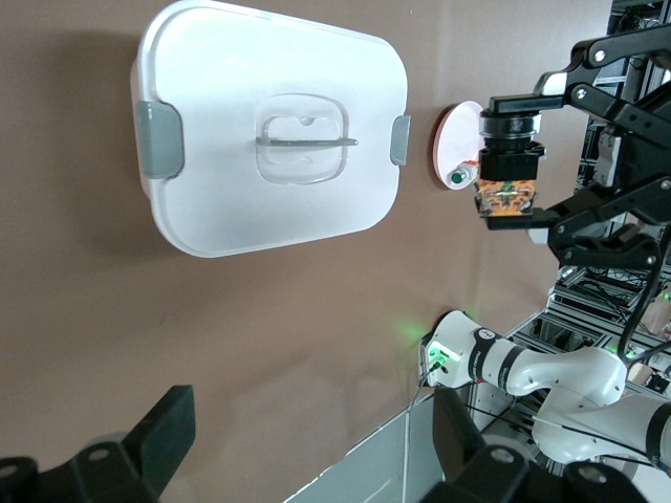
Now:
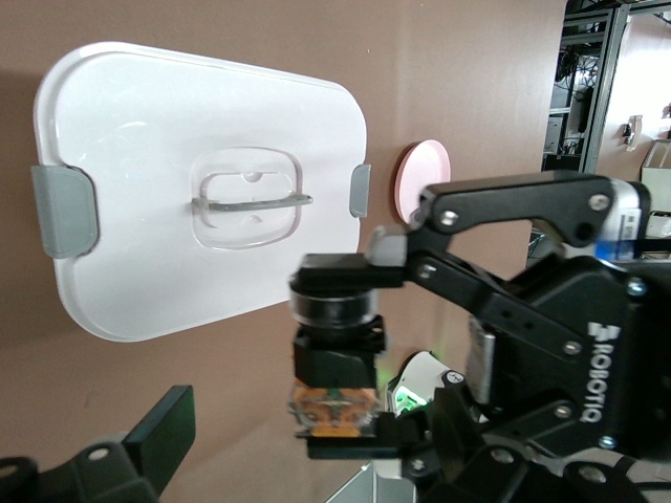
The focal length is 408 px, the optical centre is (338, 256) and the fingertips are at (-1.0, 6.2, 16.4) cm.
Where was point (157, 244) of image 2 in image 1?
[228, 174]
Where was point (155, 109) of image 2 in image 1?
[229, 56]
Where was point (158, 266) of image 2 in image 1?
[229, 193]
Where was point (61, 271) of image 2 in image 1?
[156, 190]
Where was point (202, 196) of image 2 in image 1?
[264, 135]
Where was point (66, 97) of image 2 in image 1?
[163, 44]
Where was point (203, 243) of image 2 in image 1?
[264, 177]
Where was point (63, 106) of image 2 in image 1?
[161, 51]
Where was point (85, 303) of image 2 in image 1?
[173, 219]
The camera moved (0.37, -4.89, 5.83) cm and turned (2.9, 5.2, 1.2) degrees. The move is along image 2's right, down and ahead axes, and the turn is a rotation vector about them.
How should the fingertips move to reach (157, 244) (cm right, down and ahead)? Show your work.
In image 1: (228, 174)
Lens distortion: small
Corrected for the turn = (228, 174) rotated by (-2.9, -5.2, -1.2) degrees = (187, 196)
Disparity in y = 196 - 244 = -48 px
Pixels from centre = 196 - 256 = -60 px
Depth = (focal length × move down - pixels from centre × move ahead) / disparity = (408 × (-4.89) - (-60) × 5.83) / (-48) = (-1995.12 - (-349.8)) / (-48) = -1645.32 / (-48) = 34.3 cm
Right of the camera = (x - centre x) × depth / focal length = (157 - 338) × 34.3 / 408 = -15.2 cm
Down from the camera = (y - centre y) × depth / focal length = (244 - 256) × 34.3 / 408 = -1.0 cm
From the fingertips = (right, down, depth) - fingertips = (-15.2, -1.0, 34.3) - (-1.0, 6.2, 16.4) = (-14.2, -7.2, 17.9) cm
Between the fingers? no
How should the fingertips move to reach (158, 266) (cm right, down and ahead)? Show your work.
In image 1: (229, 193)
Lens distortion: small
Corrected for the turn = (229, 193) rotated by (-2.9, -5.2, -1.2) degrees = (188, 215)
Disparity in y = 215 - 266 = -51 px
Pixels from centre = 215 - 256 = -41 px
Depth = (focal length × move down - pixels from centre × move ahead) / disparity = (408 × (-4.89) - (-41) × 5.83) / (-51) = (-1995.12 - (-239.03)) / (-51) = -1756.09 / (-51) = 34.4 cm
Right of the camera = (x - centre x) × depth / focal length = (158 - 338) × 34.4 / 408 = -15.2 cm
Down from the camera = (y - centre y) × depth / focal length = (266 - 256) × 34.4 / 408 = 0.8 cm
From the fingertips = (right, down, depth) - fingertips = (-15.2, 0.8, 34.4) - (-1.0, 6.2, 16.4) = (-14.2, -5.4, 18.0) cm
Between the fingers? no
